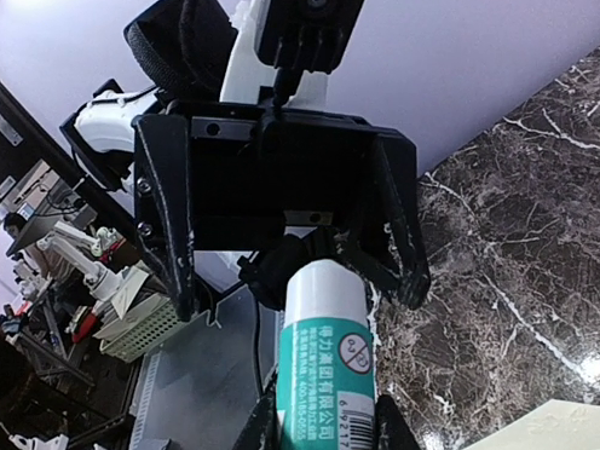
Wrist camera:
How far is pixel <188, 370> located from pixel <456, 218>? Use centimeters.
about 53.6 cm
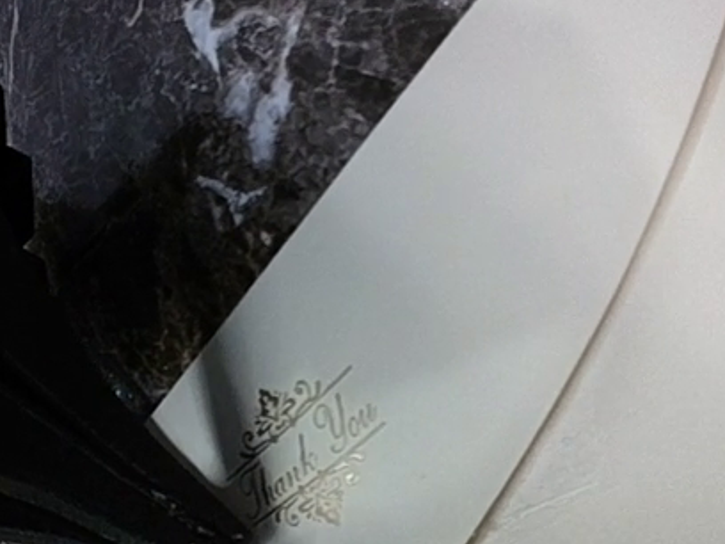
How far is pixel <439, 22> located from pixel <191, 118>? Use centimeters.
about 5.4 cm
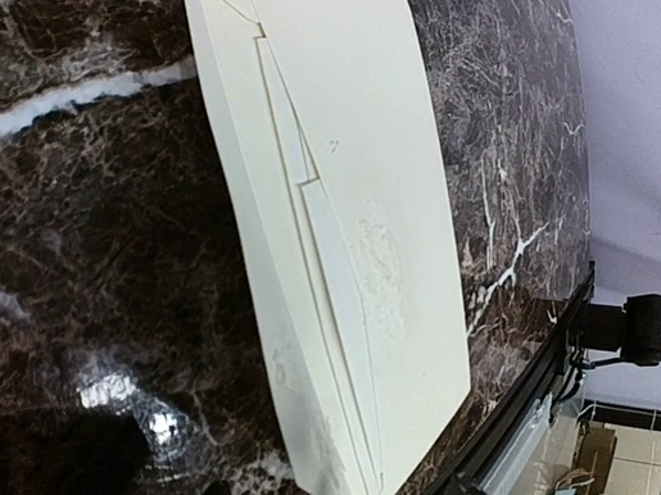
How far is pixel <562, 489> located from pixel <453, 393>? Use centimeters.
about 60.9 cm
